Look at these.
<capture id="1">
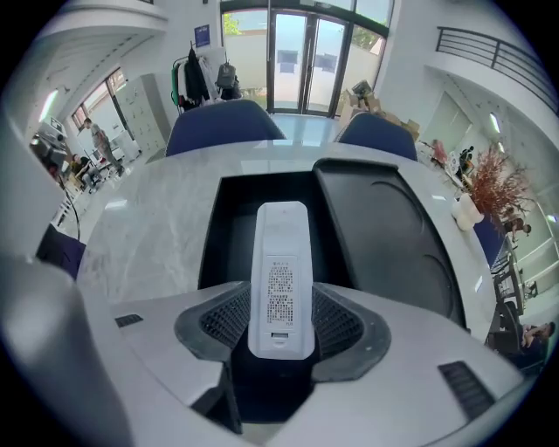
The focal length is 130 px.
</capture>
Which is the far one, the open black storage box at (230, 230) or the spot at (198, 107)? The spot at (198, 107)
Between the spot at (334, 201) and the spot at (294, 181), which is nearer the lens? The spot at (334, 201)
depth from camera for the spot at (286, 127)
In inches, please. ~102.1 inches
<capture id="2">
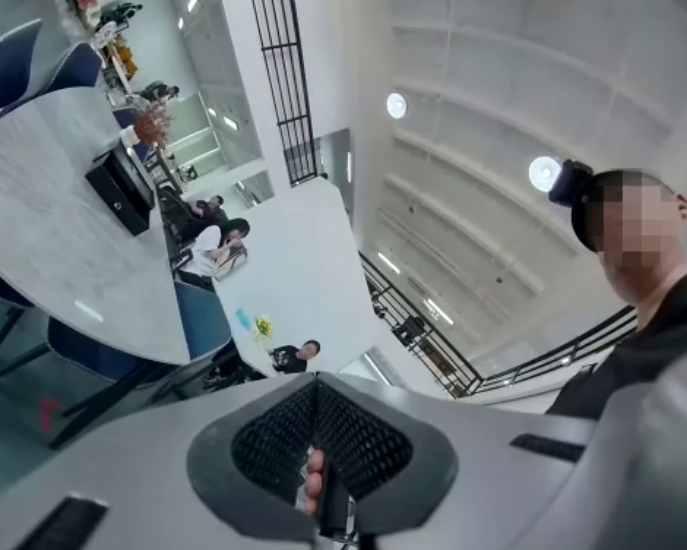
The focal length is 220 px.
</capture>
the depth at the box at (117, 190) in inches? ~14.9 inches
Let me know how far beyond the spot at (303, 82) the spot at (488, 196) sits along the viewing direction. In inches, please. ~43.2 inches
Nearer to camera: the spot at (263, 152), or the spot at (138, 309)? The spot at (138, 309)
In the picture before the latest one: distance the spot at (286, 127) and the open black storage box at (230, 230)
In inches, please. ~124.9 inches
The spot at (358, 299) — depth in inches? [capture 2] ~143.2 inches
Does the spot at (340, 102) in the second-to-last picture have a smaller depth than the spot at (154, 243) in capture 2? No
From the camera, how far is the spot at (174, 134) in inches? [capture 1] ~11.8 inches
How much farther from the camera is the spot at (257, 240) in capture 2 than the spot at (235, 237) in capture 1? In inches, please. 142.3 inches
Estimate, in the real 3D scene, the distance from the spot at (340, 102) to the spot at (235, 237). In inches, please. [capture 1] ~152.8 inches
